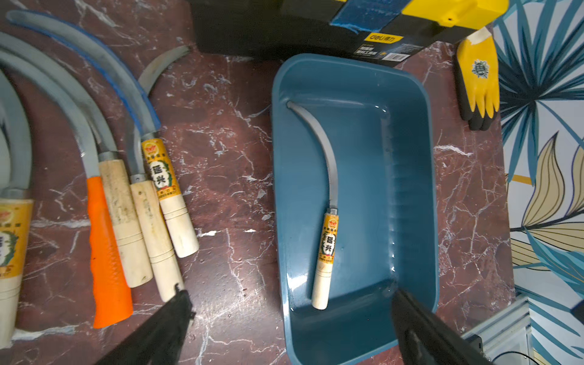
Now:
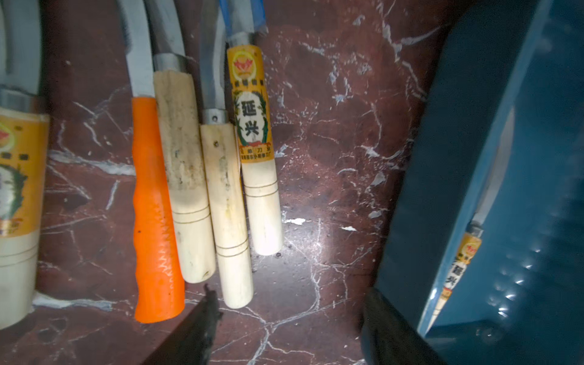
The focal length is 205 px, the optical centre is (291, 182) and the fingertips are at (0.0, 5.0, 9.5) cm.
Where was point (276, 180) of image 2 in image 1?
[184, 206]
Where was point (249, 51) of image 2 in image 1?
[153, 141]
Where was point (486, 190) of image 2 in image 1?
[331, 185]
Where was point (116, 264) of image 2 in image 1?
[78, 293]
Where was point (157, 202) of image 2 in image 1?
[105, 236]
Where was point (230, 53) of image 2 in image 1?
[142, 144]
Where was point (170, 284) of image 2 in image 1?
[119, 292]
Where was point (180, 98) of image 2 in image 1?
[115, 172]
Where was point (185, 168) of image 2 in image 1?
[121, 210]
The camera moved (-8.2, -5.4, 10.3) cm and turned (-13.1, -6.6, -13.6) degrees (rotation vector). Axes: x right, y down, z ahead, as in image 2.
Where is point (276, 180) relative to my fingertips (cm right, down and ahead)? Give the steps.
Same point in image 1: (184, 206)
Lens distortion: small
Corrected for the turn = (184, 206) rotated by (13.1, 6.6, 13.6) degrees = (214, 137)
Shift in x = 214 - 276 = -62 px
Pixels from centre = 214 - 291 = -77 px
Depth = (focal length · move right - pixels from centre · move ahead) / shift = (205 · (-8.2) - (-77) · 10.3) / (-62) = (-1681 - (-793.1)) / (-62) = -887.9 / (-62) = 14.3 cm
Right of the camera = (x - centre x) · depth / focal length = (276 - 291) · 14.3 / 205 = -1.0 cm
Down from the camera = (y - centre y) · depth / focal length = (180 - 182) · 14.3 / 205 = -0.1 cm
Offset = (right, down, depth) - fingertips = (-1.0, -0.1, 14.3) - (0.0, 5.0, 9.5) = (-1.0, -5.1, 4.8) cm
Between the fingers? no
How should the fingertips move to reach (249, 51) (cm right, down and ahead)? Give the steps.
Same point in image 1: (153, 141)
Lens distortion: small
Corrected for the turn = (153, 141) rotated by (13.1, 6.6, 13.6) degrees = (193, 64)
Shift in x = 193 - 249 = -56 px
Pixels from centre = 193 - 291 = -98 px
Depth = (focal length · move right - pixels from centre · move ahead) / shift = (205 · (-8.2) - (-98) · 10.3) / (-56) = (-1681 - (-1009.4)) / (-56) = -671.6 / (-56) = 12.0 cm
Right of the camera ≈ -2.4 cm
Down from the camera ≈ -7.2 cm
Offset = (right, down, depth) - fingertips = (-2.4, -7.2, 12.0) - (0.0, 5.0, 9.5) = (-2.4, -12.2, 2.5) cm
Between the fingers? no
